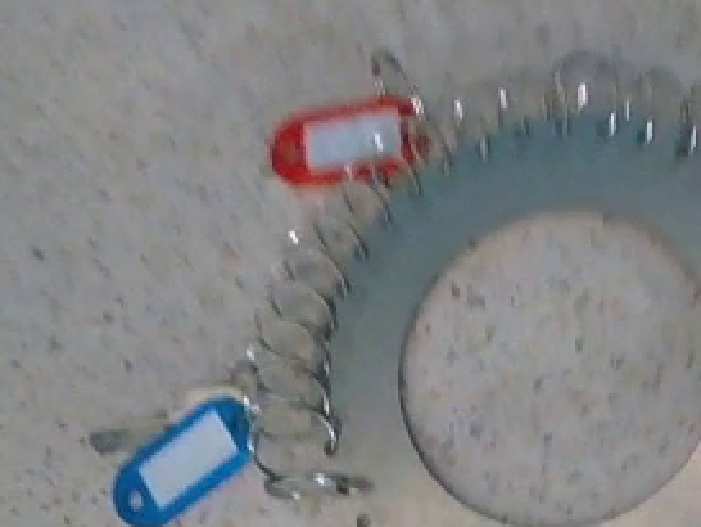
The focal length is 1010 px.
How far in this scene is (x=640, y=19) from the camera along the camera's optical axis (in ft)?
0.933

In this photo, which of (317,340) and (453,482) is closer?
(453,482)

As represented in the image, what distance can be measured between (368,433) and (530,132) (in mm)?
95

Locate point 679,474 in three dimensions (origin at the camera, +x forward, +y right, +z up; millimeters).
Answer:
(235, 80, -51)

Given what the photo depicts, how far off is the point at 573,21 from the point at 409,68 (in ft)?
0.166

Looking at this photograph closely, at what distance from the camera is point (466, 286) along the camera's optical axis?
27.8cm

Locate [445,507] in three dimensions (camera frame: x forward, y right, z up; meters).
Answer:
(0.257, 0.024, -0.063)

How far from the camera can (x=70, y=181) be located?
35.0 cm

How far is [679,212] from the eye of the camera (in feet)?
0.850

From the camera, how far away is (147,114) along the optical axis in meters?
0.346

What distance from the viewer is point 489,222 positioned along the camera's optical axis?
281 millimetres

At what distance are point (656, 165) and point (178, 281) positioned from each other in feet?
0.480

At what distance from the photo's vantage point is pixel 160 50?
1.159ft

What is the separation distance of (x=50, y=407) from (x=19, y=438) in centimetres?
1.4

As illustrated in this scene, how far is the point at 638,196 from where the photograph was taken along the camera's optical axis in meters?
0.265

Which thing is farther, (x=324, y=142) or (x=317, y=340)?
(x=324, y=142)

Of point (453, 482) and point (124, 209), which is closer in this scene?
point (453, 482)
